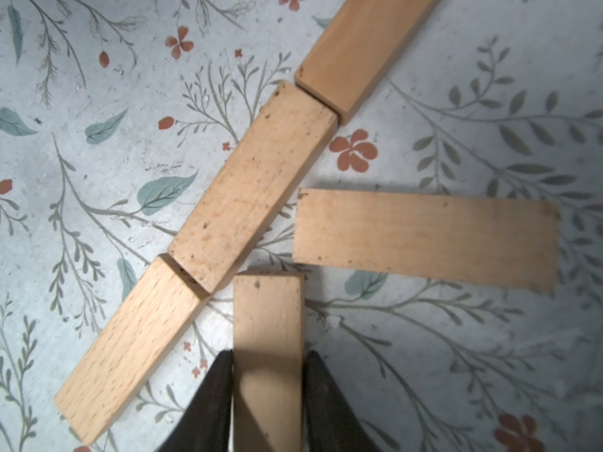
(1) So how far away from us is the surface at column 450, row 427 in this picture?
[A] 14.0 centimeters
[B] 9.5 centimeters
Solution: [B]
(2) Estimate how far from the lens the surface at column 427, row 18 is.
[A] 4.7 centimeters
[B] 10.1 centimeters
Solution: [B]
(3) does the surface at column 482, row 414 sit further than 6 centimeters away from the lens
[A] No
[B] Yes
Solution: [B]
(4) Measure how far the surface at column 450, row 427 and the surface at column 261, row 247 are from each other.
[A] 2.1 centimeters
[B] 8.8 centimeters
[C] 5.5 centimeters
[D] 3.4 centimeters
Solution: [B]
(5) If I'm looking through this camera, how far away is the surface at column 421, row 174?
[A] 10.0 centimeters
[B] 33.6 centimeters
[C] 5.4 centimeters
[D] 18.3 centimeters
Solution: [A]
